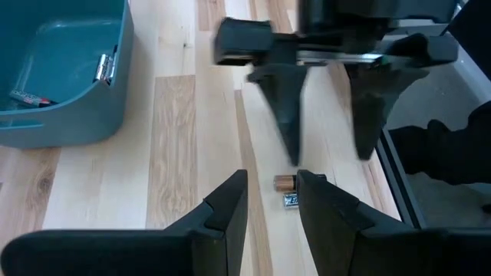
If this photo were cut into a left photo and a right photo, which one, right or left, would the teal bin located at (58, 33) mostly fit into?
left
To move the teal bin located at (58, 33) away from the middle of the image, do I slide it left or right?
left
